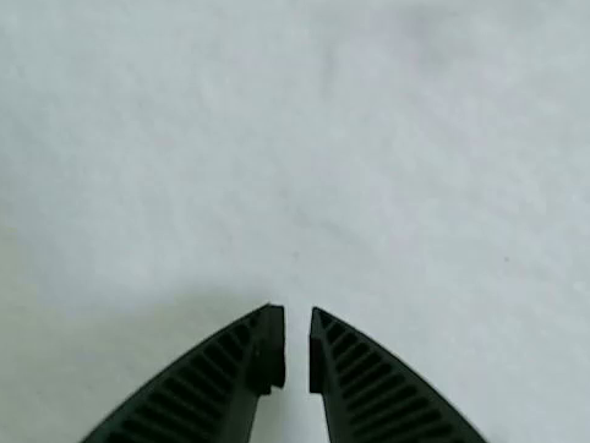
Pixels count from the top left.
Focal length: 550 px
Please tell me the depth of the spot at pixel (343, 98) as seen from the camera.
5.9 in.
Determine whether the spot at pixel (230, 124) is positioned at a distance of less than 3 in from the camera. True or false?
False.
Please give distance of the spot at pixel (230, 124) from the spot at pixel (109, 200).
1.5 in.
